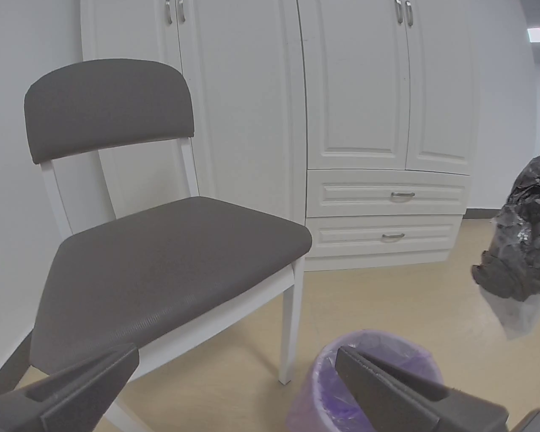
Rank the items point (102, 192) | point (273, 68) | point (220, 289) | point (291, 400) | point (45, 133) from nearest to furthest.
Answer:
point (220, 289)
point (45, 133)
point (291, 400)
point (273, 68)
point (102, 192)

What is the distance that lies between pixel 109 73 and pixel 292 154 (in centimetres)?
59.3

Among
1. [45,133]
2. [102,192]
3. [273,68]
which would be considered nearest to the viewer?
[45,133]

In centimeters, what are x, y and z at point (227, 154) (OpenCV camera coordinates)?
(-14.4, -21.8, 75.4)

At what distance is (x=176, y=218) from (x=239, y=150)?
435mm

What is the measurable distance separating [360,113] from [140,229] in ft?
2.53

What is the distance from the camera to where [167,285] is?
207 mm

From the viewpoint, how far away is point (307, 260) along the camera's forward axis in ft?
3.12

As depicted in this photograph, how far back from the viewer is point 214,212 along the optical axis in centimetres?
41.4

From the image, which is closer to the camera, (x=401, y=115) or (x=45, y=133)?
(x=45, y=133)

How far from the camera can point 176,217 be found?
39.9cm

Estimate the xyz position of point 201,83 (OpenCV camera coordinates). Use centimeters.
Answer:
(-21.3, -45.1, 65.6)

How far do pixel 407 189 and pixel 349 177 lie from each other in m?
0.27

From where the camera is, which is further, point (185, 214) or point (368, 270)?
point (368, 270)

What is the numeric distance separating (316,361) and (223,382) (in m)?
0.33

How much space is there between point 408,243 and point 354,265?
0.893 feet

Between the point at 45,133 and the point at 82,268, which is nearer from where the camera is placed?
the point at 82,268

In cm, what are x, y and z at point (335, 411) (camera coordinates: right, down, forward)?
(12.8, 33.2, 28.9)

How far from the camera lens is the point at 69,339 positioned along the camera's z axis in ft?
0.40

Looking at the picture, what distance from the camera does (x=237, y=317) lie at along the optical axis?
0.893 ft

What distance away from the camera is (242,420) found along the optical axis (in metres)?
0.38

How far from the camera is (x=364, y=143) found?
30.10 inches

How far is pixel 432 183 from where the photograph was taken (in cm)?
82.6
